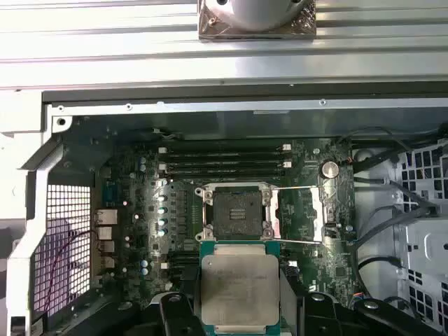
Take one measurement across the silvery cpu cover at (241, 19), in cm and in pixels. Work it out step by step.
Real size: about 15.5 cm
Endpoints: (199, 19), (315, 19)
Size in the image = 315 - 199 = 116 px
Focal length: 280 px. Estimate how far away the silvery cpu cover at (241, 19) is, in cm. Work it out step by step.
Depth = focal length * real size / size in the image = 280 * 15.5 / 116 = 37.4 cm
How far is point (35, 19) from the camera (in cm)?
38.7
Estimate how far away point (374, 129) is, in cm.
30.8
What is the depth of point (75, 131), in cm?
22.9
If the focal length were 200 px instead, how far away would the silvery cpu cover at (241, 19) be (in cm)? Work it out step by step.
Depth = focal length * real size / size in the image = 200 * 15.5 / 116 = 26.7 cm
